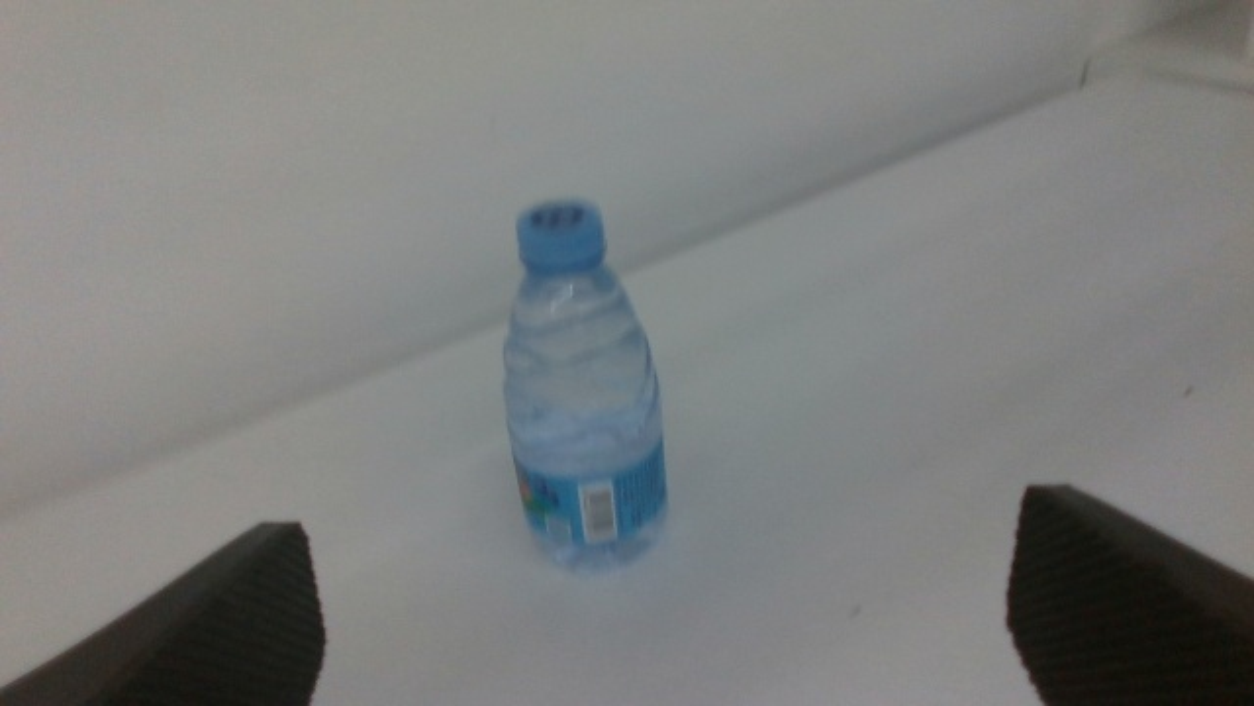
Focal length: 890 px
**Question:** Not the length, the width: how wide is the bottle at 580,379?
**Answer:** 0.061 m.

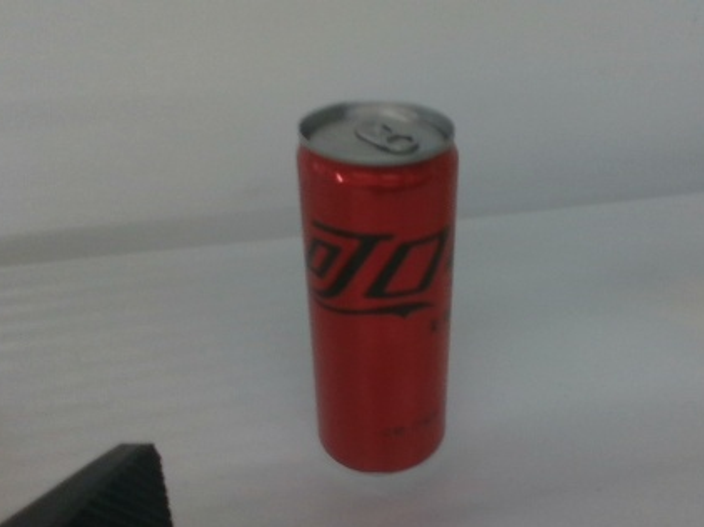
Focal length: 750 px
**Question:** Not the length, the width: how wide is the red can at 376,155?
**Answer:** 0.051 m.

